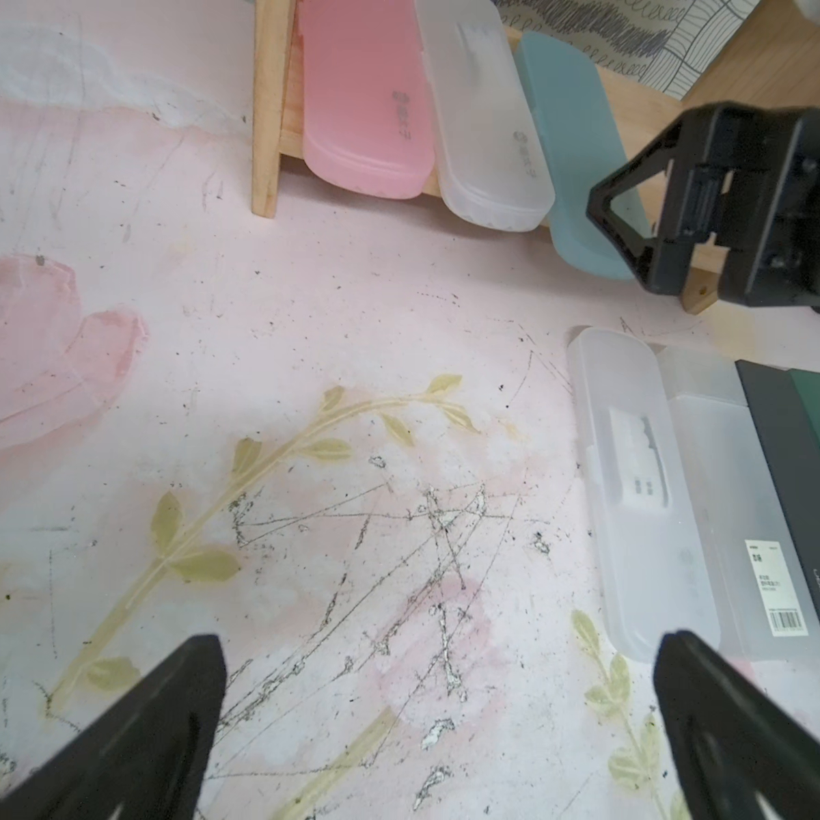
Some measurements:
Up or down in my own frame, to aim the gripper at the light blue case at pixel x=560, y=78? To aim directly at the light blue case at pixel x=560, y=78, the end effector must shift, in its own frame, up.
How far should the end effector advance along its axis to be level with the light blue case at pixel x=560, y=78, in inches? 14.4 inches from the fingertips.
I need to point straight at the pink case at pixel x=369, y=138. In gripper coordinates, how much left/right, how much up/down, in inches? To line the gripper up with the pink case at pixel x=369, y=138 in its own frame, it should move 1.5 inches left and 3.7 inches up.
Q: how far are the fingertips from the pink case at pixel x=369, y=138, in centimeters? About 24.4 centimeters from the pink case at pixel x=369, y=138.
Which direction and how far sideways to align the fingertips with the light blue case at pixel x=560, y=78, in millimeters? 94 millimeters right or so.
